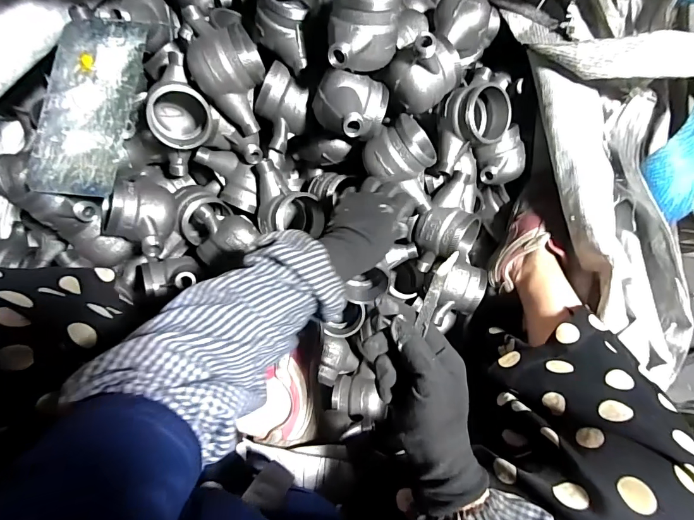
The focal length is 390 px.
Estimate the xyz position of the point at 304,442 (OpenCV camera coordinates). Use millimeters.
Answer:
(-56, 244, 526)

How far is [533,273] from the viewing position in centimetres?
56.2

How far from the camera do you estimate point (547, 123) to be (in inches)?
23.05

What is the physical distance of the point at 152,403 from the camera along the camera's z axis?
0.249 meters

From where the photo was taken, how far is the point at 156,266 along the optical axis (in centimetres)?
57.7

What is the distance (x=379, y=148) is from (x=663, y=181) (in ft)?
1.231

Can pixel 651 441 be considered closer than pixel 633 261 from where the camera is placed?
Yes

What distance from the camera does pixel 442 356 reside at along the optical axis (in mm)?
342

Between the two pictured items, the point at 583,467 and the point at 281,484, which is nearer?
the point at 583,467

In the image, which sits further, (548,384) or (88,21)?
(88,21)

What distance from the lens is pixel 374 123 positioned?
0.519m

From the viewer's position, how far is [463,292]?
23.65 inches

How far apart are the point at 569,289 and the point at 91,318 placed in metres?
0.568

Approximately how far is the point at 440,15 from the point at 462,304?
0.440m

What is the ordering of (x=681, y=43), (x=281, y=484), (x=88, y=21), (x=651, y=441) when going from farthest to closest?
(x=88, y=21) → (x=681, y=43) → (x=281, y=484) → (x=651, y=441)

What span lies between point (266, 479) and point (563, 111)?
2.029 feet

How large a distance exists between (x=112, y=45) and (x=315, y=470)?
595 mm

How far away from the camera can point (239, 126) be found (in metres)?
0.555

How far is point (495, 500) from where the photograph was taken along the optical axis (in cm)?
31.6

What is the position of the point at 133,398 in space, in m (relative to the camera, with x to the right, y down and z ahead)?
(-0.132, 0.086, 0.248)

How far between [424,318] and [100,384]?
0.246 meters

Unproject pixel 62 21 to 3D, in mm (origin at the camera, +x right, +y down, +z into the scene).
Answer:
(-375, -316, 543)

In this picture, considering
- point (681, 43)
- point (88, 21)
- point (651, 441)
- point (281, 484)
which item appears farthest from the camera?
point (88, 21)
